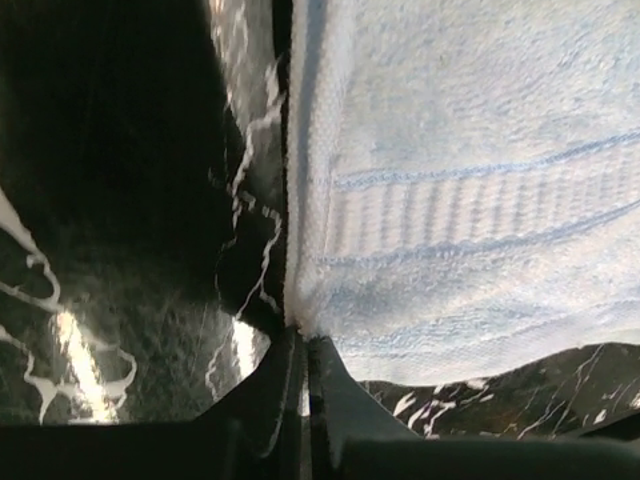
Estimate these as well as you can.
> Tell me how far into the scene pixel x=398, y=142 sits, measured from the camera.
Approximately 0.122 meters.
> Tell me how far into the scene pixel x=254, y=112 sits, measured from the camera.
Approximately 0.107 meters.
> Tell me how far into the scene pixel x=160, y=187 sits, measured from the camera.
Approximately 0.109 meters.
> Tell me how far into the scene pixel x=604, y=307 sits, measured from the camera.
Approximately 0.196 meters.
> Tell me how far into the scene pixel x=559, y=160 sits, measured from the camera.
Approximately 0.144 meters.
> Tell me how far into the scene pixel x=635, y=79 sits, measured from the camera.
Approximately 0.136 meters.
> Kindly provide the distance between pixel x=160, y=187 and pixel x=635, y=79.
About 0.121 meters apart.
